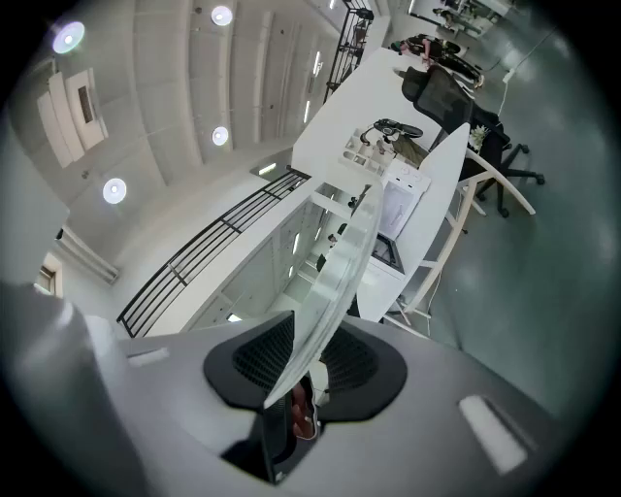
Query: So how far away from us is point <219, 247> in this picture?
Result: About 2.732m.
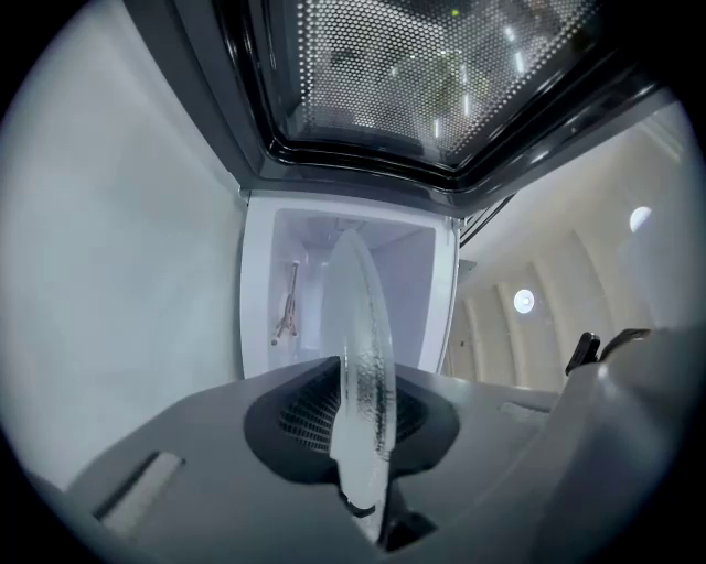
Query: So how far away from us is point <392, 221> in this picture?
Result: About 0.170m.
